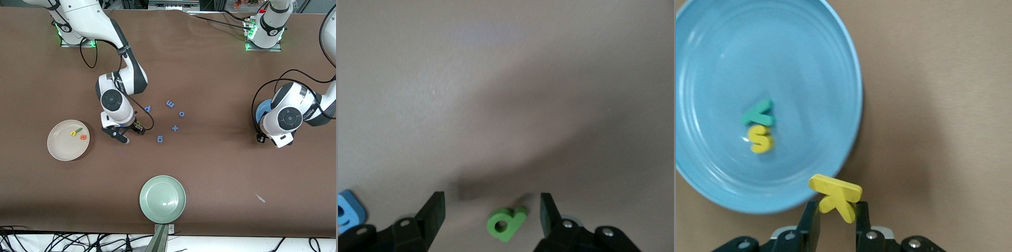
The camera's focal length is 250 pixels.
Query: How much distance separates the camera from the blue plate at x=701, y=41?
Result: Roughly 23.7 cm.
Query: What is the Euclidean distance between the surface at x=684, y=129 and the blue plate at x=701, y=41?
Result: Roughly 8.6 cm.
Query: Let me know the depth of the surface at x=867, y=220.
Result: Roughly 13.5 cm.
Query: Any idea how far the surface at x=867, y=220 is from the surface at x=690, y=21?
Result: Roughly 22.8 cm.
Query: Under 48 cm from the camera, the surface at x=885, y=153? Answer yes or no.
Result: Yes.
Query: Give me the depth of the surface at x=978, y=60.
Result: Roughly 18.1 cm.
